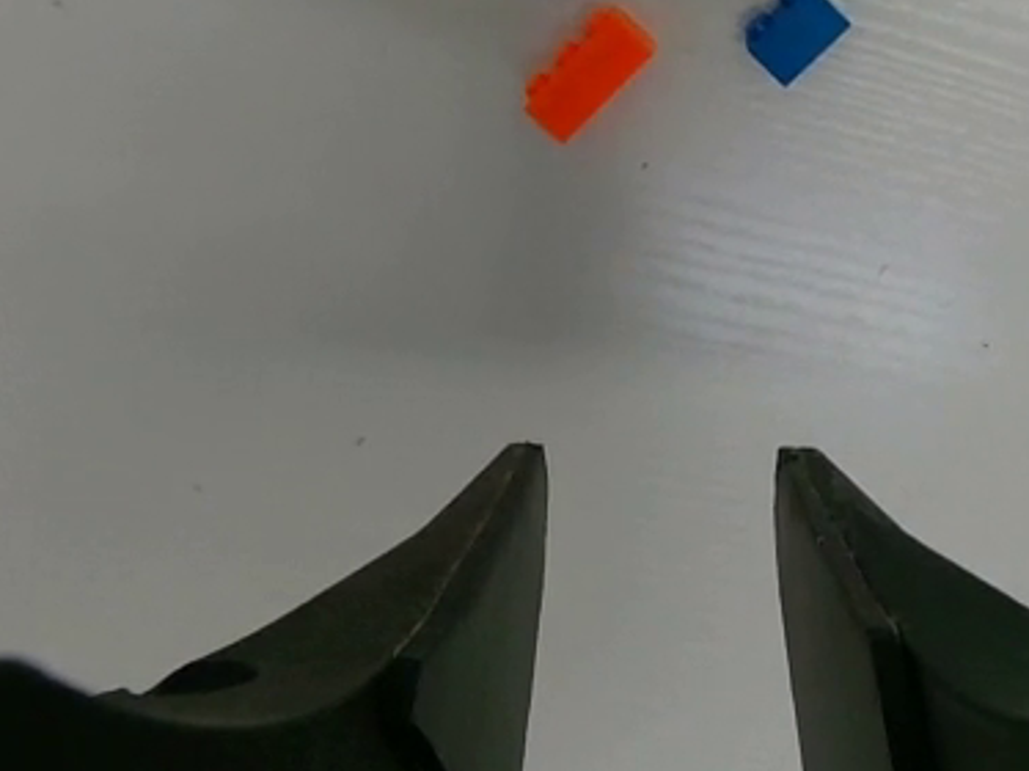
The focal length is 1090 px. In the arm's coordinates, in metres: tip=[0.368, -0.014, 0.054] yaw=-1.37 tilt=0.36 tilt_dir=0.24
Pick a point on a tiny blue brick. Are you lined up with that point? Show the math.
Tiny blue brick: pixel (788, 34)
Going straight down, the gripper lands at: (665, 242)
Error right in the image ≈ 0.021 m
Error up in the image ≈ 0.043 m
Image right, in the arm's axes = (cos(yaw), sin(yaw)) = (cos(-1.37), sin(-1.37)) = (0.199, -0.980)
Image up, in the arm's axes = (-sin(yaw), cos(yaw)) = (0.980, 0.199)
Move = error right * image right + error up * image up = 0.021 * (0.199, -0.980) + 0.043 * (0.980, 0.199) = (0.046, -0.012) m
New position = tip + move = (0.368, -0.014) + (0.046, -0.012) = (0.414, -0.026) m
Length of the move = sqrt(0.046^2 + (-0.012)^2) = 0.048 m
Lined up (within 0.02 m)? 0.048 >= 0.02, so no
